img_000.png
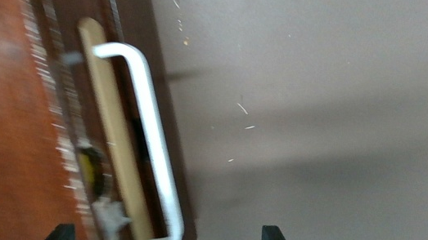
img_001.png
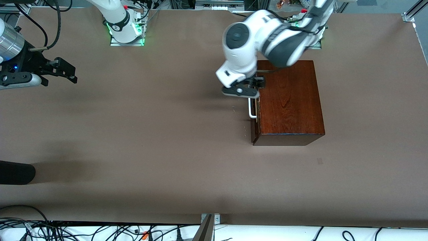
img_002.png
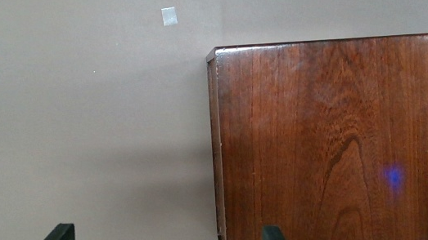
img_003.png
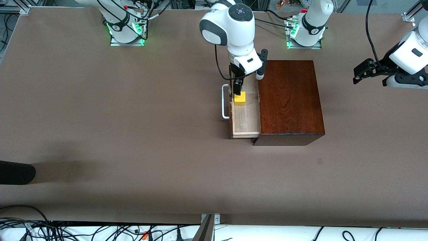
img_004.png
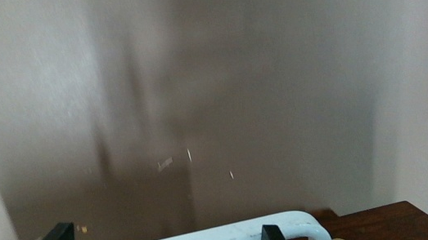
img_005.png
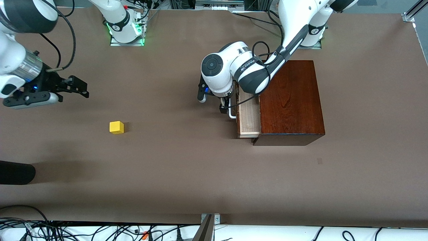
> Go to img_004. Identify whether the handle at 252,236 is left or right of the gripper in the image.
right
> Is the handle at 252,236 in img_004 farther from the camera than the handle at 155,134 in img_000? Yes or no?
no
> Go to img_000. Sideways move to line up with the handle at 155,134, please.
1.4 centimetres left
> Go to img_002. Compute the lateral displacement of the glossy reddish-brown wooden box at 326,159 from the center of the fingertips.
17.3 centimetres right
